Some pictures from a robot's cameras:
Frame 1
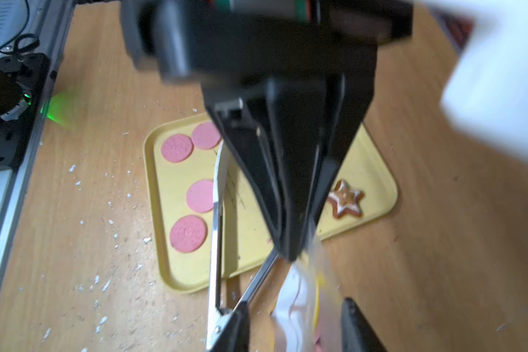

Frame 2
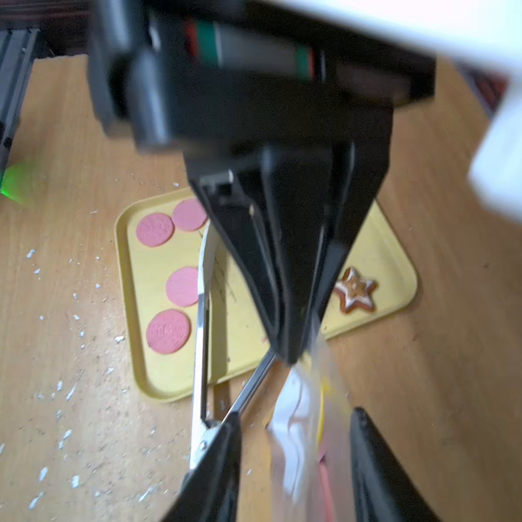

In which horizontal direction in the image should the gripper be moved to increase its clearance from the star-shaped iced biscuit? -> Left.
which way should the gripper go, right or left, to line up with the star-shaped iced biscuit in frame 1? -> Right.
